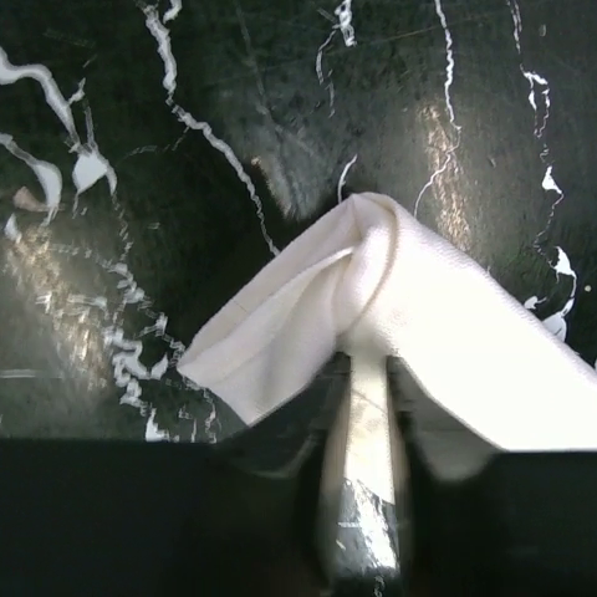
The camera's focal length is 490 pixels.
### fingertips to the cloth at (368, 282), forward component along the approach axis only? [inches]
The cloth at (368, 282) is 0.7 inches ahead.

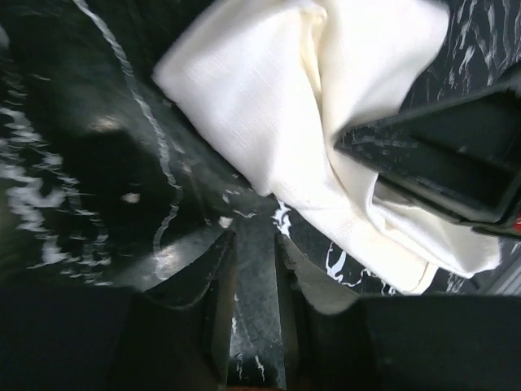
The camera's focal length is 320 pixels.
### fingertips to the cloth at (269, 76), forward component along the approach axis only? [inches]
The cloth at (269, 76) is 1.8 inches ahead.

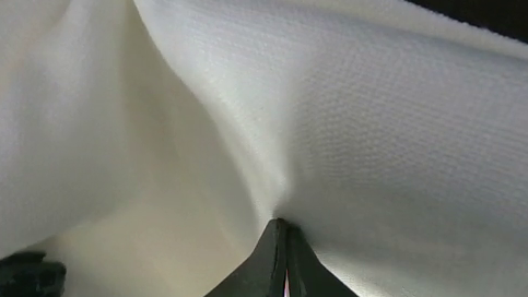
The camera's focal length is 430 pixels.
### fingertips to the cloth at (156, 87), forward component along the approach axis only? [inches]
The cloth at (156, 87) is 0.8 inches ahead.

